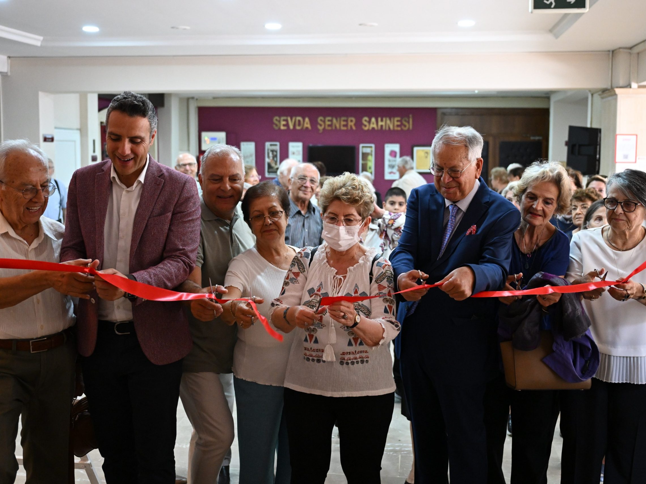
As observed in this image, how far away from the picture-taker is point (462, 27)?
301 inches

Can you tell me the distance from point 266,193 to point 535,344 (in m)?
1.31

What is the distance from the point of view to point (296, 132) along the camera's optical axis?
1459cm

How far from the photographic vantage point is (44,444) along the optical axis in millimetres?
2572

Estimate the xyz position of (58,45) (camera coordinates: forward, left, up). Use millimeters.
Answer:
(8392, 3687, 2743)

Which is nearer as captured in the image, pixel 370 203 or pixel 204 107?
pixel 370 203

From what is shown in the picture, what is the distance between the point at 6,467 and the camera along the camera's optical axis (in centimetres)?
238

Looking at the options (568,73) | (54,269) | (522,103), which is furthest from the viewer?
(522,103)

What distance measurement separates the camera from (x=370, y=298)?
2.39m

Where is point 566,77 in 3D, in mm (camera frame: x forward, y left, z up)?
(8567, -3422, 2310)

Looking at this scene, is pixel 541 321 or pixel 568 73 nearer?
pixel 541 321

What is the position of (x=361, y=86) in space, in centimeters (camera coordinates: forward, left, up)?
(884, -56, 226)

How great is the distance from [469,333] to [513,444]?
65 cm

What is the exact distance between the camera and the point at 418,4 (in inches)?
259

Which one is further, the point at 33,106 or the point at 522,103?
the point at 522,103

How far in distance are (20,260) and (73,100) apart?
937cm

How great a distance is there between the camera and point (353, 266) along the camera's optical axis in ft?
8.04

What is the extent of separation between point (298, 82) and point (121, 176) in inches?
265

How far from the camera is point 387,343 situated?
2444 millimetres

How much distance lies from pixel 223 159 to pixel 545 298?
1.56 m

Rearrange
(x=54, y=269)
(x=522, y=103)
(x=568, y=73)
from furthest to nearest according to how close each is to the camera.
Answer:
(x=522, y=103) → (x=568, y=73) → (x=54, y=269)

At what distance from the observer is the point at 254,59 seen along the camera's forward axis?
8.90 metres

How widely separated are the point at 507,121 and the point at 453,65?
605cm
